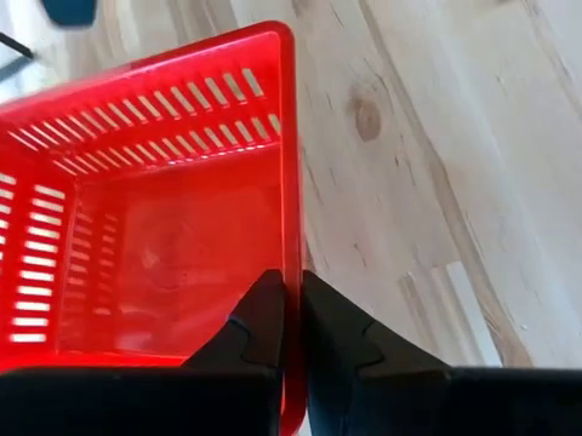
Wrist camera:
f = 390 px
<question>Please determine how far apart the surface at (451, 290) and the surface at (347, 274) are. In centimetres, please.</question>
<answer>6.4 centimetres</answer>
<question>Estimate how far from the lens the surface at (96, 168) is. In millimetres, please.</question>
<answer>189 millimetres</answer>
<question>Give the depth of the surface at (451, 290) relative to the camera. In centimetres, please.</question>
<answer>24.8 centimetres</answer>
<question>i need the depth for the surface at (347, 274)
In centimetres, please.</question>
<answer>26.5 centimetres</answer>
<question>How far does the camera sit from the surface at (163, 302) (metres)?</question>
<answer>0.167 metres</answer>
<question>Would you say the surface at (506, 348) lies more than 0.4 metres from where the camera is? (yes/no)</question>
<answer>no</answer>
